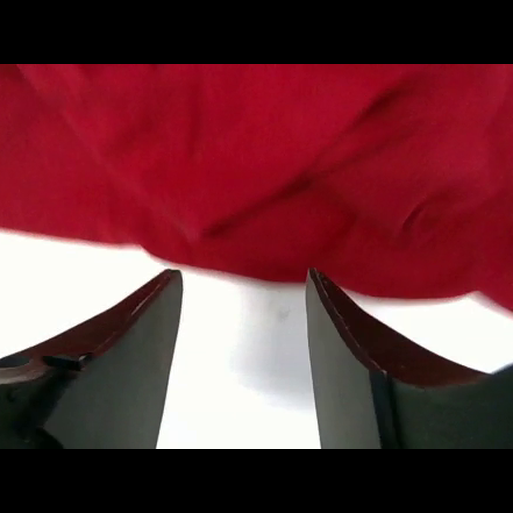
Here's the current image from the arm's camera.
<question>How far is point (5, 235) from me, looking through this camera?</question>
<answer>9.2 inches</answer>
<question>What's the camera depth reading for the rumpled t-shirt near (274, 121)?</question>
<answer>7.2 inches</answer>
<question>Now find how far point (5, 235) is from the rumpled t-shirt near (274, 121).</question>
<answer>6.0 inches</answer>
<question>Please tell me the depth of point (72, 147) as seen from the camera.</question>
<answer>8.2 inches</answer>
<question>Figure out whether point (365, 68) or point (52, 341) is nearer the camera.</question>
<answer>Point (52, 341)</answer>
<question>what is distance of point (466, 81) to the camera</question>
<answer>6.9 inches</answer>
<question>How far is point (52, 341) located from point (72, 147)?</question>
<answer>5.7 inches</answer>
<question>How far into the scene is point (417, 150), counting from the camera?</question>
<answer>7.1 inches</answer>
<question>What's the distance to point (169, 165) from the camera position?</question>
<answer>7.7 inches</answer>
